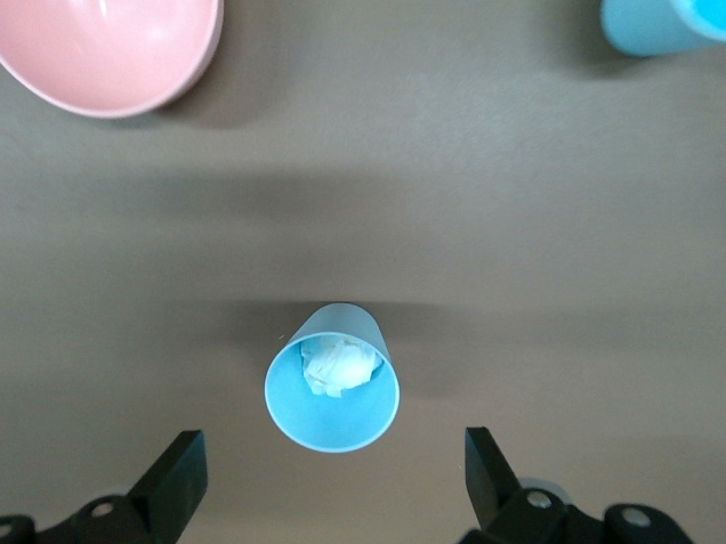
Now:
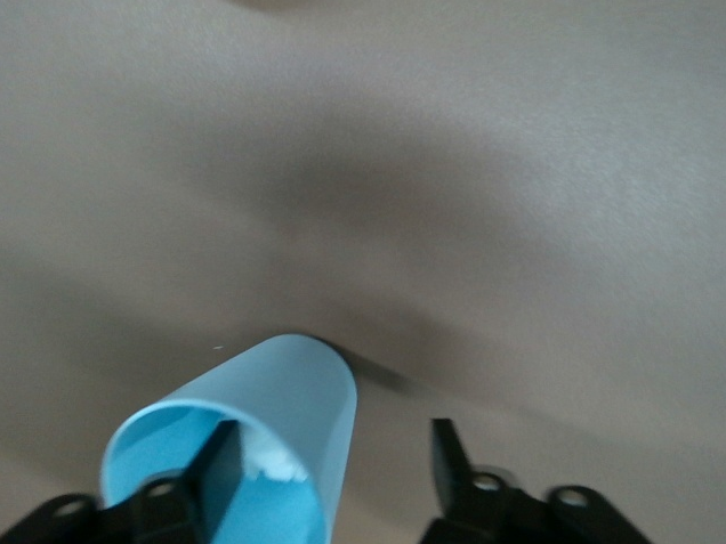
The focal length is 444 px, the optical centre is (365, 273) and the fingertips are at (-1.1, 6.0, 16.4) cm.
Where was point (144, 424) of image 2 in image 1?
[278, 364]
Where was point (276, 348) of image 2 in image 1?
[324, 311]
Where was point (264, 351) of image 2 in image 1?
[319, 314]
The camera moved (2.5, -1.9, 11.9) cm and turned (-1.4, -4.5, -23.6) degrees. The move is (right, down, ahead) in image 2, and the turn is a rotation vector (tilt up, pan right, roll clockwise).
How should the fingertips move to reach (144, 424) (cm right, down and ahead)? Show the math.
In image 1: (278, 364)
Lens distortion: small
Corrected for the turn = (278, 364) rotated by (1.4, 4.5, 23.6) degrees = (287, 317)
Disparity in x = 287 − 144 = 143 px
Pixels from centre = 287 − 365 = -78 px
Depth = (focal length × move right − pixels from centre × move ahead) ÷ disparity = (444 × 2.5 − (-78) × 11.9) ÷ 143 = (1110 − (-928.2)) ÷ 143 = 2038.2 ÷ 143 = 14.3 cm
Right of the camera ≈ -7.2 cm
Down from the camera ≈ 5.0 cm
Offset = (right, down, depth) − fingertips = (-7.2, 5.0, 14.3) − (-1.1, 6.0, 16.4) = (-6.1, -1.0, -2.1) cm
Between the fingers? no
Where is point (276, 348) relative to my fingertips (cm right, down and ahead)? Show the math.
In image 1: (324, 311)
Lens distortion: small
Corrected for the turn = (324, 311) rotated by (1.4, 4.5, 23.6) degrees = (349, 288)
Disparity in x = 349 − 276 = 73 px
Pixels from centre = 349 − 365 = -16 px
Depth = (focal length × move right − pixels from centre × move ahead) ÷ disparity = (444 × 2.5 − (-16) × 11.9) ÷ 73 = (1110 − (-190.4)) ÷ 73 = 1300.4 ÷ 73 = 17.8 cm
Right of the camera = (x − centre x) × depth ÷ focal length = (276 − 365) × 17.8 ÷ 444 = -3.6 cm
Down from the camera = (y − centre y) × depth ÷ focal length = (348 − 273) × 17.8 ÷ 444 = 3.0 cm
Offset = (right, down, depth) − fingertips = (-3.6, 3.0, 17.8) − (-1.1, 6.0, 16.4) = (-2.5, -3.0, 1.4) cm
Between the fingers? no
